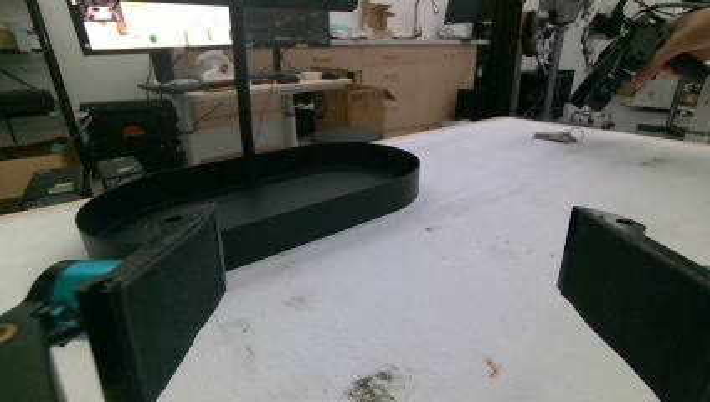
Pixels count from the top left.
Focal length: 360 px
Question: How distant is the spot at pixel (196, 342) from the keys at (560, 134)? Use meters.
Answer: roughly 0.59 meters

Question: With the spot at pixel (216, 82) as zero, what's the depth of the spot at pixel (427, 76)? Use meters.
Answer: roughly 1.67 meters

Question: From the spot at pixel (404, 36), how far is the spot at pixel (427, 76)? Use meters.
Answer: roughly 0.43 meters

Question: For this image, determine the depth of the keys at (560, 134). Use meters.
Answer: roughly 0.57 meters

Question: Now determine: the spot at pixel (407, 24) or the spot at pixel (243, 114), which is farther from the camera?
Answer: the spot at pixel (407, 24)

